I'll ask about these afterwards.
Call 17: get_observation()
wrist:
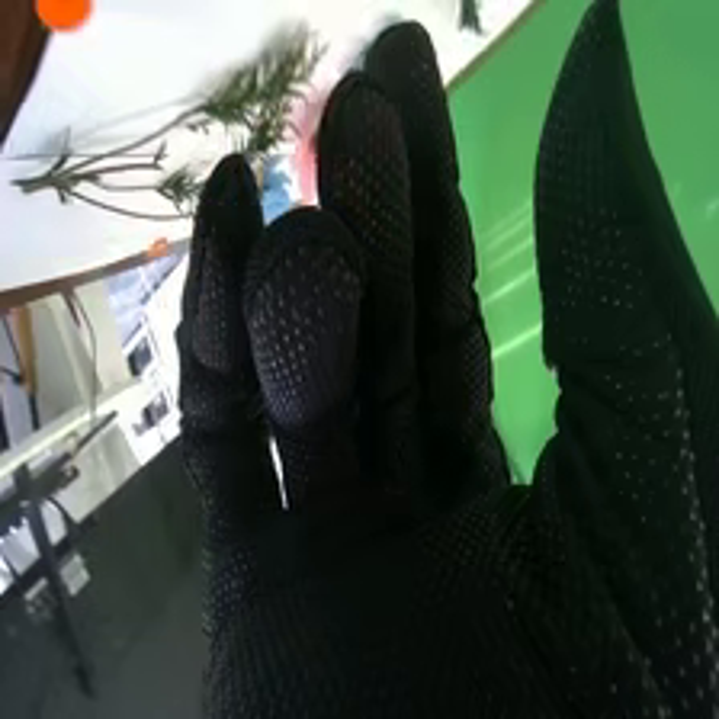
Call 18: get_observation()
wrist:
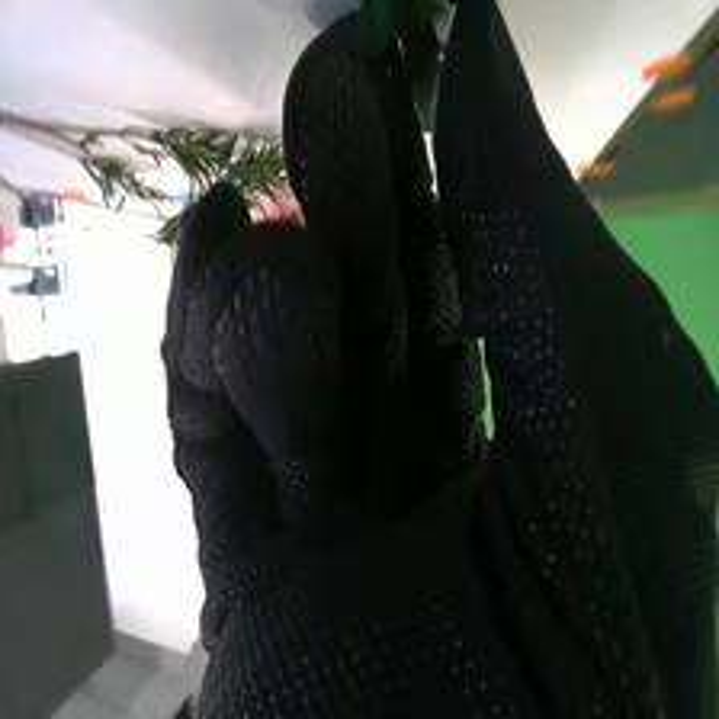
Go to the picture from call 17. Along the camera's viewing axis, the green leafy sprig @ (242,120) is 214 mm out.
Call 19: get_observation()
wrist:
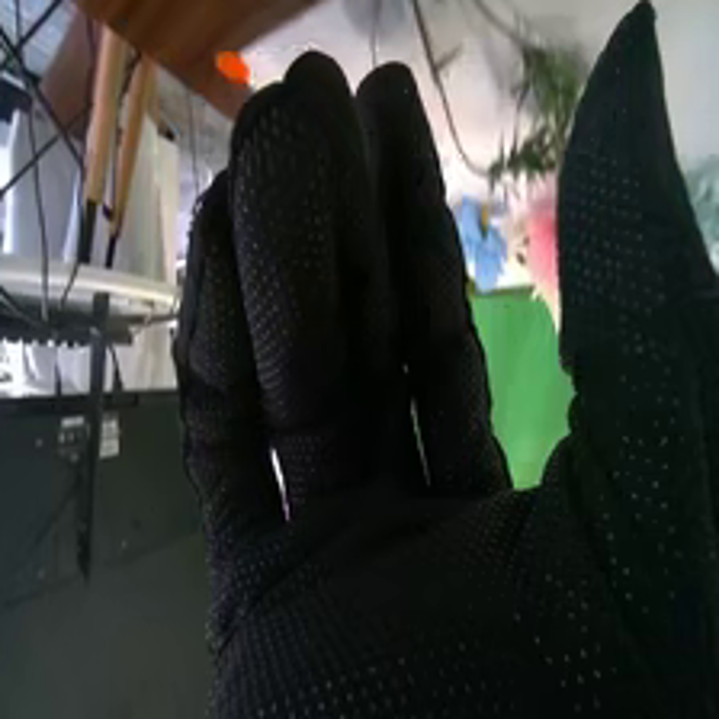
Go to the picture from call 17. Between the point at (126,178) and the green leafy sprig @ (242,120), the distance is 64 mm.
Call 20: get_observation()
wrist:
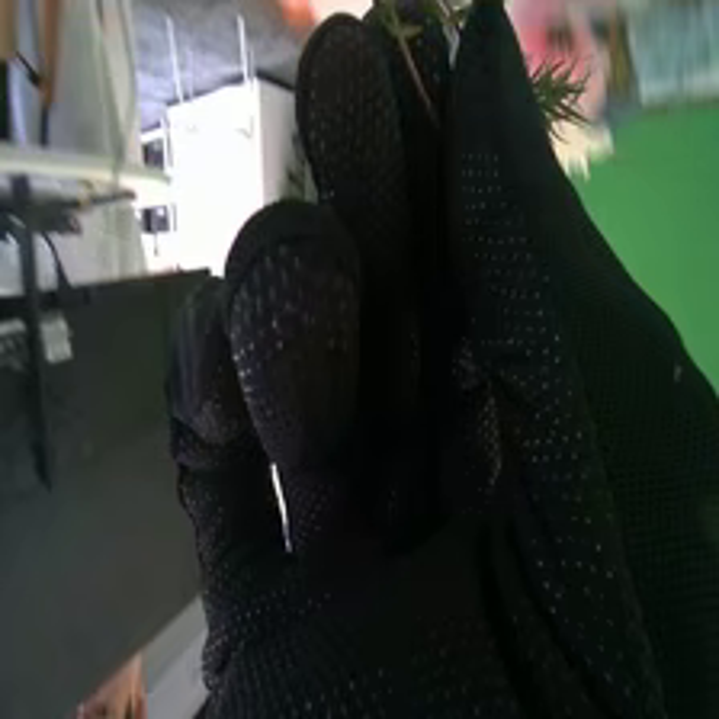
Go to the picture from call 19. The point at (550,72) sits 153 mm from the camera.
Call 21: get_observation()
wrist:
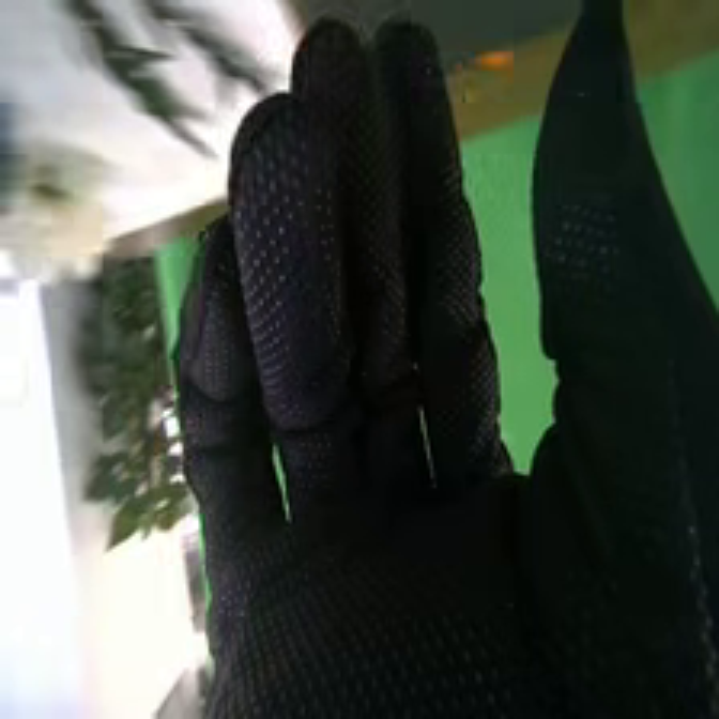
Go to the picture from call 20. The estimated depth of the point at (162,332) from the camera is 644 mm.
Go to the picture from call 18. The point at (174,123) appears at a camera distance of 147 mm.
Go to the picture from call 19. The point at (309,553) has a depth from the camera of 81 mm.
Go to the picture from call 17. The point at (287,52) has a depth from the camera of 190 mm.
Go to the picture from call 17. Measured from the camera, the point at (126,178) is 191 mm away.
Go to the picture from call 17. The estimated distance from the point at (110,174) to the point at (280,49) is 93 mm.
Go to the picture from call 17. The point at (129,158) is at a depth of 181 mm.
